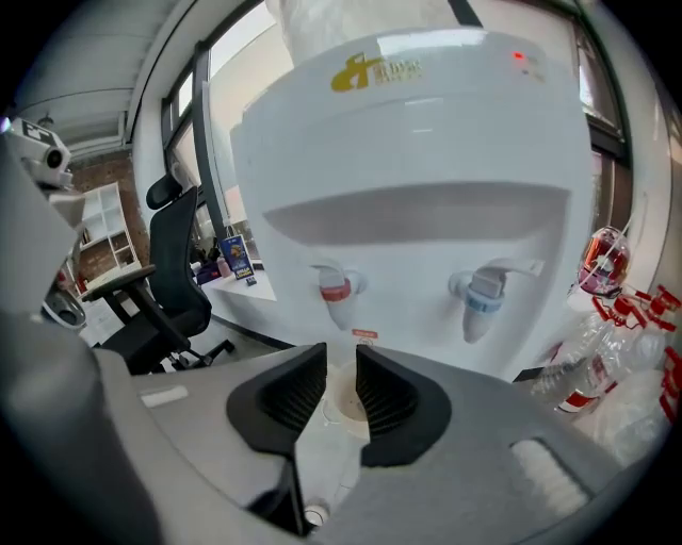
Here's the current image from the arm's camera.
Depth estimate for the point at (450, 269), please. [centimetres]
Close to 12.5 centimetres.
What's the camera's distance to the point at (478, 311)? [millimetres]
About 82 millimetres.
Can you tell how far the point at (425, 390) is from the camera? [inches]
About 2.0 inches from the camera.
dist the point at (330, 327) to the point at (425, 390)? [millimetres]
About 165 millimetres.
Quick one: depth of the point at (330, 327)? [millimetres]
Roughly 206 millimetres from the viewpoint.
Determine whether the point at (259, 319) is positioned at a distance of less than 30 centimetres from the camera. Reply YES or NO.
NO
